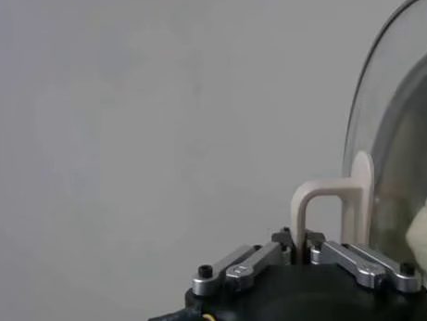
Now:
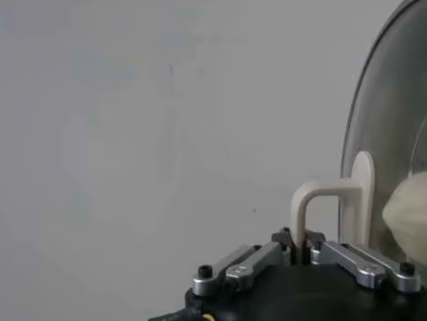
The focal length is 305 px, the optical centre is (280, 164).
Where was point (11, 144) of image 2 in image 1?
[40, 152]
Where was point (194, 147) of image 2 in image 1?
[215, 162]
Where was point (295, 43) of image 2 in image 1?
[316, 68]
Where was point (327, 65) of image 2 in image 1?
[345, 90]
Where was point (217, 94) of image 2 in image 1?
[239, 113]
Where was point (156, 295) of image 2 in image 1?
[169, 306]
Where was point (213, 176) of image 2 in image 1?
[232, 191]
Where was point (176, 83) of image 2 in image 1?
[201, 101]
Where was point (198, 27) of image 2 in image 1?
[225, 50]
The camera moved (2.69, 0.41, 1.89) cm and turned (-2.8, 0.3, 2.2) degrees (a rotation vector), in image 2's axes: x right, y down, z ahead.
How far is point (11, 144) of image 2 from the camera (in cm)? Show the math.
Same point in image 1: (40, 152)
Lens distortion: small
Without the rotation = (40, 152) rotated by (2.8, -0.3, -2.2) degrees = (36, 146)
Disparity in x = 36 − 11 = 25 px
Pixels from centre = 36 − 280 = -244 px
Depth = (focal length × move right − pixels from centre × move ahead) ÷ disparity = (305 × 2.69 − (-244) × 1.89) ÷ 25 = (820.45 − (-461.16)) ÷ 25 = 1281.61 ÷ 25 = 51.3 cm
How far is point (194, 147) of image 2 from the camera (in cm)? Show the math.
Same point in image 1: (215, 162)
Lens distortion: small
Without the rotation = (215, 162) rotated by (2.8, -0.3, -2.2) degrees = (213, 150)
Disparity in x = 213 − 194 = 19 px
Pixels from centre = 213 − 280 = -67 px
Depth = (focal length × move right − pixels from centre × move ahead) ÷ disparity = (305 × 2.69 − (-67) × 1.89) ÷ 19 = (820.45 − (-126.63)) ÷ 19 = 947.08 ÷ 19 = 49.8 cm
